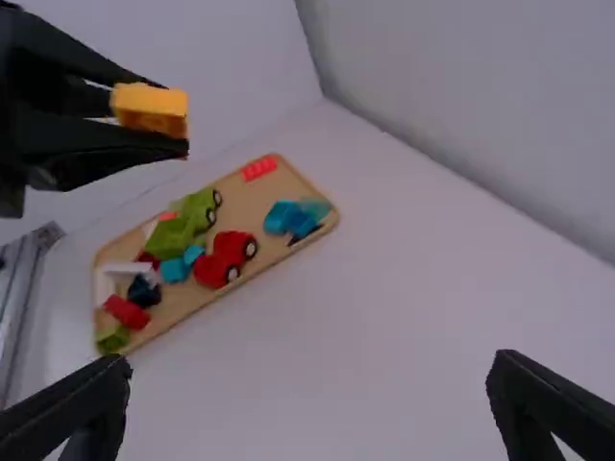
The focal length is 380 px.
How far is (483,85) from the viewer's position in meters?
0.44

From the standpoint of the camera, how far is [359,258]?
1.572ft

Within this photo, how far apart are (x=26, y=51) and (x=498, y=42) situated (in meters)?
0.41

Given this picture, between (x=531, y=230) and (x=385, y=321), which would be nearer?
(x=385, y=321)

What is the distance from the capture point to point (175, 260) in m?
0.54

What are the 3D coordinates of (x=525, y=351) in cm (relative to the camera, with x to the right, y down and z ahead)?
(19.6, 10.6, 33.9)

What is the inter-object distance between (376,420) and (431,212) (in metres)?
0.27

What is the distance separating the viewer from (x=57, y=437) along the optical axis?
2.71 inches

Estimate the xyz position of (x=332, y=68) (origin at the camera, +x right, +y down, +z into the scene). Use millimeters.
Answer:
(49, -349, 787)

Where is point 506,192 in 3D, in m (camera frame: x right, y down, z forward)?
(0.263, -0.056, 0.497)

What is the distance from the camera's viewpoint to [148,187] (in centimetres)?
79.4

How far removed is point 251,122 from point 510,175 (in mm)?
537

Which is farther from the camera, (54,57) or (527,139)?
(527,139)

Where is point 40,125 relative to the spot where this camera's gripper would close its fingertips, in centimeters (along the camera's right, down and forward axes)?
(-12.2, -8.5, 7.5)

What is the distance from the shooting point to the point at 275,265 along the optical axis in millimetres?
517

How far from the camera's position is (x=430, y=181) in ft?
1.78

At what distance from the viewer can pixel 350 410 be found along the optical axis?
1.149 feet

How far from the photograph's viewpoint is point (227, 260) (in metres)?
0.51

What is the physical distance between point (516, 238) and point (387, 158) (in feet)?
0.82

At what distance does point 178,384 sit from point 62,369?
0.20 metres

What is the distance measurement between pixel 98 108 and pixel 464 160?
488 millimetres

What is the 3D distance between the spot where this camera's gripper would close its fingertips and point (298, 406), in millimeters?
305

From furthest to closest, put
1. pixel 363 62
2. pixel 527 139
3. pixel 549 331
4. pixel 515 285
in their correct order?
pixel 363 62
pixel 527 139
pixel 515 285
pixel 549 331

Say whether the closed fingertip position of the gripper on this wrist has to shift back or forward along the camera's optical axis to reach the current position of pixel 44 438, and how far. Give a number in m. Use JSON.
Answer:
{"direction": "back", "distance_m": 0.029}

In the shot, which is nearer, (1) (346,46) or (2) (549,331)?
(2) (549,331)

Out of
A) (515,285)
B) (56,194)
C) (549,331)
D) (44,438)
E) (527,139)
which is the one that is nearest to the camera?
(44,438)

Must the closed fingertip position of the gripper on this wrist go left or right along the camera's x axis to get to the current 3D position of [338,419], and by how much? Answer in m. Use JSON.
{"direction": "right", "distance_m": 0.027}
